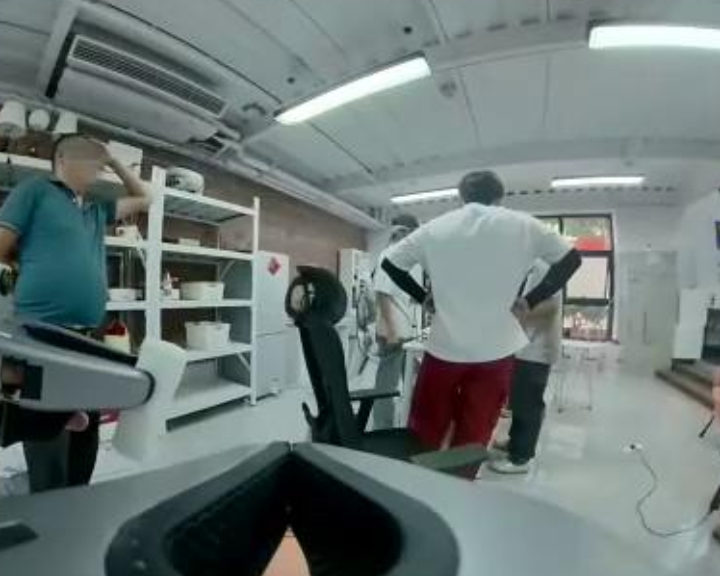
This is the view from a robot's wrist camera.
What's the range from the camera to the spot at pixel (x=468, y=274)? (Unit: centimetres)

Approx. 121.2 cm.

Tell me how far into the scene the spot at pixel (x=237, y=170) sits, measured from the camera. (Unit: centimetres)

Approx. 295.9 cm.

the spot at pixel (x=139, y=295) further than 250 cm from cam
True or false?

False.

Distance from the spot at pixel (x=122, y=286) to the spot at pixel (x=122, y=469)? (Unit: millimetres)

Approx. 1500 mm.

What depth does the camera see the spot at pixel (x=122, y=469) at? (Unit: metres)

Approx. 1.189 m.

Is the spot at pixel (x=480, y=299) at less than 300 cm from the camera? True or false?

True.

